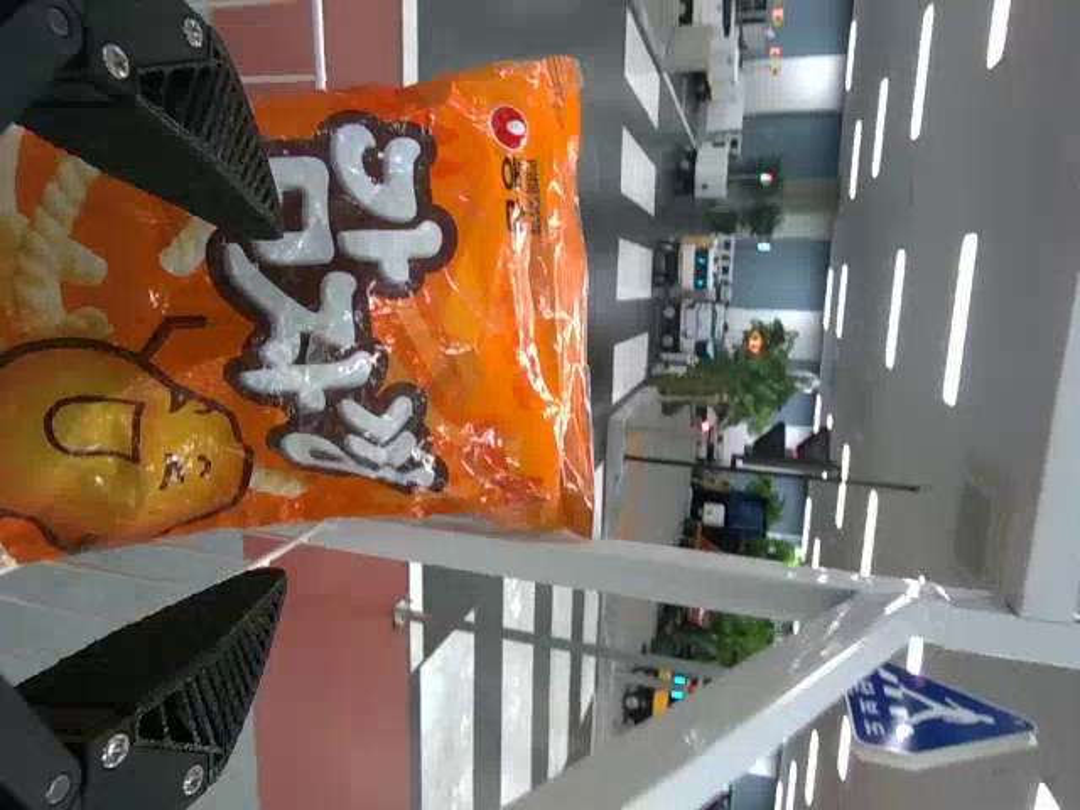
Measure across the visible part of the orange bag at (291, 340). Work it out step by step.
Actual span ≈ 14.0 cm
Edges: (279, 93), (300, 521)
Span in pixels = sqrt((300 - 279)^2 + (521 - 93)^2) = 429 px
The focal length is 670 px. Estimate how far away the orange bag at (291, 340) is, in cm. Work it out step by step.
Depth = focal length * actual span / span in pixels = 670 * 14.0 / 429 = 21.9 cm
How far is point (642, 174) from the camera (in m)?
6.349
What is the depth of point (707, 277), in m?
7.920
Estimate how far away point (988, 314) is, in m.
4.248
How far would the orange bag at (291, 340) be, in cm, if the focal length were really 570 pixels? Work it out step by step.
Depth = focal length * actual span / span in pixels = 570 * 14.0 / 429 = 18.6 cm
